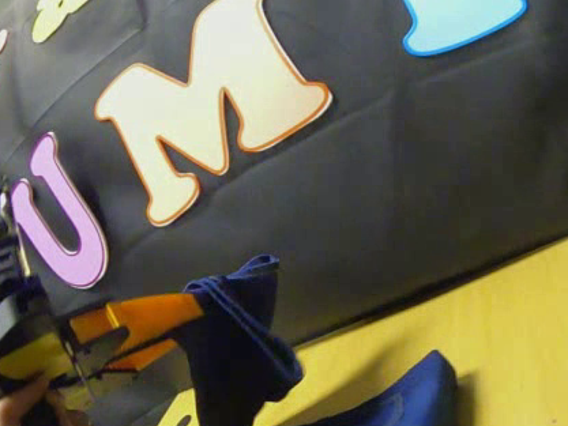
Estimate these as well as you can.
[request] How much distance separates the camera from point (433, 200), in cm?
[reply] 59.6
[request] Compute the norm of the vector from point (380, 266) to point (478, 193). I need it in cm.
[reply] 19.7
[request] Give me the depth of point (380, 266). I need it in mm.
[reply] 661
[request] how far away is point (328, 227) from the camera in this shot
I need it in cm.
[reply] 66.4
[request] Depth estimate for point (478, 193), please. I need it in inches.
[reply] 22.4
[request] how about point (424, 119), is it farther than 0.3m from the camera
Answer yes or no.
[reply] yes
